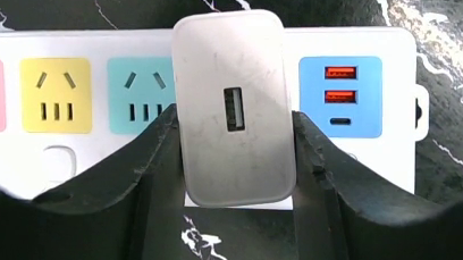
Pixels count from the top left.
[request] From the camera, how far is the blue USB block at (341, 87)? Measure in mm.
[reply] Maybe 183mm.
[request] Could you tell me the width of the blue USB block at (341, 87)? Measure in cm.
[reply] Close to 3.3cm.
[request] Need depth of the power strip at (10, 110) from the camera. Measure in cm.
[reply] 19.8cm, roughly.
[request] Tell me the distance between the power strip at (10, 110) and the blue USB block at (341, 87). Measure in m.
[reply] They're about 0.146m apart.
